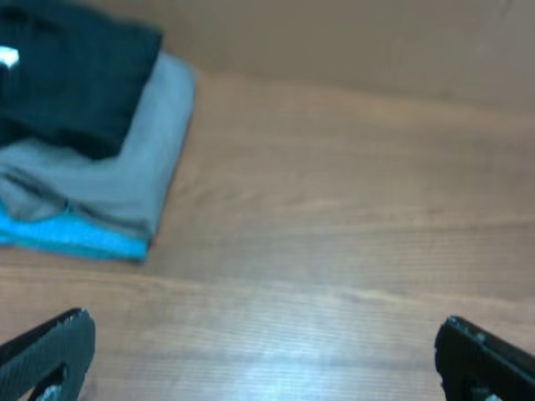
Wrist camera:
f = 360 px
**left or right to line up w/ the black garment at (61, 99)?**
left

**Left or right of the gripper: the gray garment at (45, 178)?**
left

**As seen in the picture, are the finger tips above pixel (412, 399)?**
yes

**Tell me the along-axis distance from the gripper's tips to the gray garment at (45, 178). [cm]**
23

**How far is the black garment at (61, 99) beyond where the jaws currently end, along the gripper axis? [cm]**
29

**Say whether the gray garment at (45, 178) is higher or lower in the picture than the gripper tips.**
higher

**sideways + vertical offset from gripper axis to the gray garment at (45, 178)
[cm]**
20 to the left, 5 down

